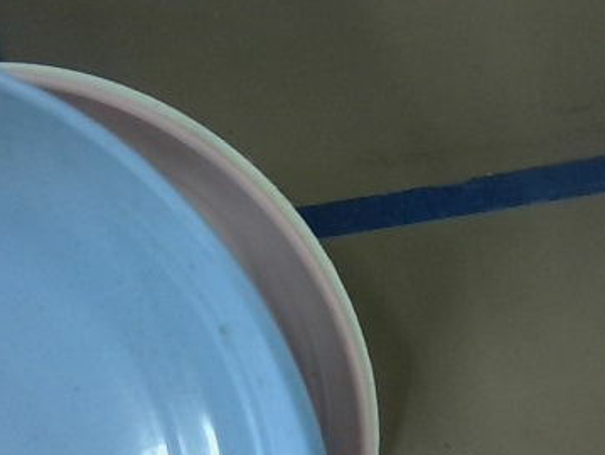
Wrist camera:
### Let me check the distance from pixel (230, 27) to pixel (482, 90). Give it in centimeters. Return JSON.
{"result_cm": 7}

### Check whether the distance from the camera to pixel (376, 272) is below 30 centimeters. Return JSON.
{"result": true}

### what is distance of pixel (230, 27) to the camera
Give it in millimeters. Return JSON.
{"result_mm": 218}

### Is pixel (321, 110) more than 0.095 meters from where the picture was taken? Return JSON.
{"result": true}

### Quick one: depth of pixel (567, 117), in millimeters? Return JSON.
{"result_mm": 214}

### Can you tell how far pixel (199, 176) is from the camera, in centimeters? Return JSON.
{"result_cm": 21}

